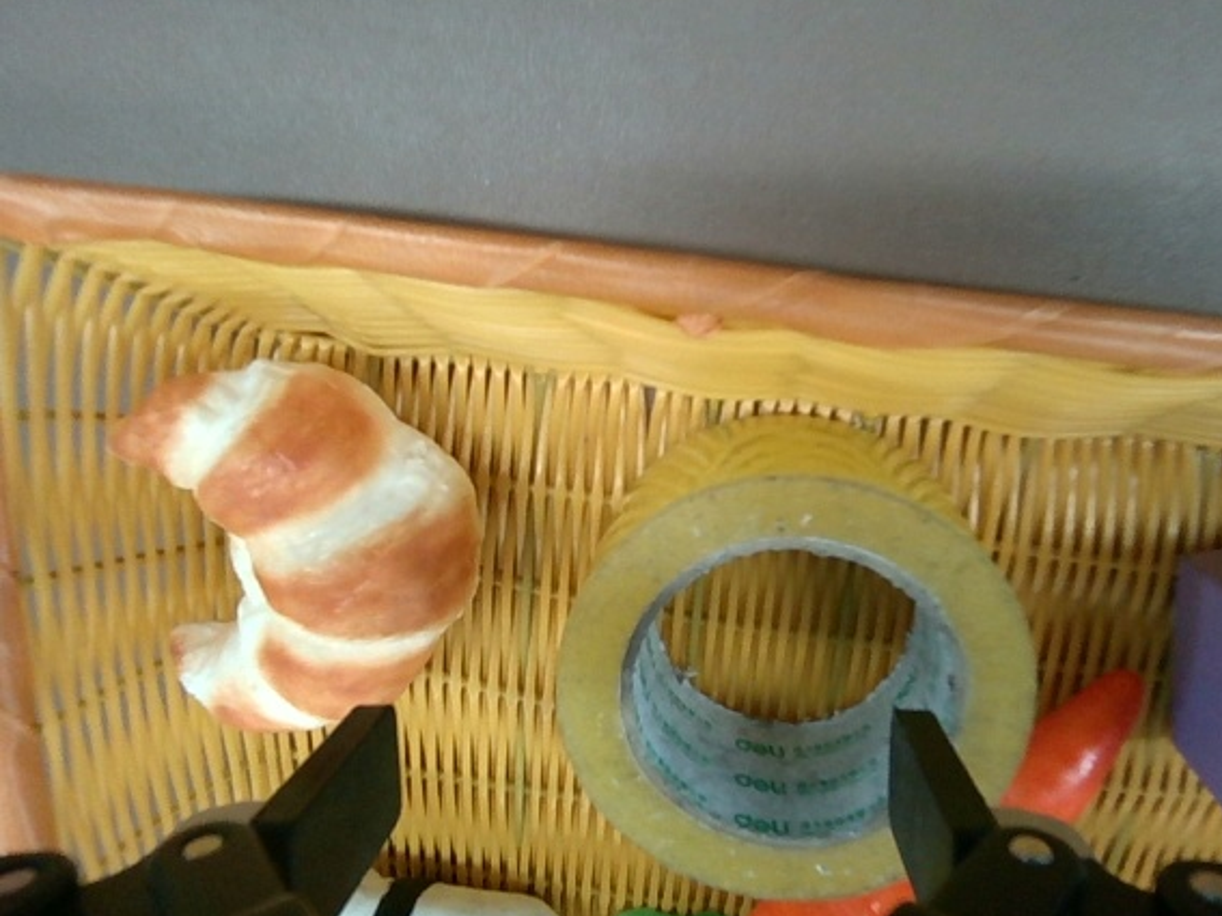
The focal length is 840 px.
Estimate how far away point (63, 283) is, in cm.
18.3
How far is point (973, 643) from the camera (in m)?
0.185
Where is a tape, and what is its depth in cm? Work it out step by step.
Location: (759, 809)
Edge pixels: (599, 810), (962, 522)
Apparent size = √((962 − 599)² + (810 − 522)²) = 463 px
Actual size ≈ 11.2 cm
Depth = focal length × actual size ÷ apparent size = 840 × 11.2 ÷ 463 = 20.3 cm
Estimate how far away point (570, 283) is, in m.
0.161
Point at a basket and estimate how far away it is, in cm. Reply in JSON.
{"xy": [1104, 442], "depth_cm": 21.9}
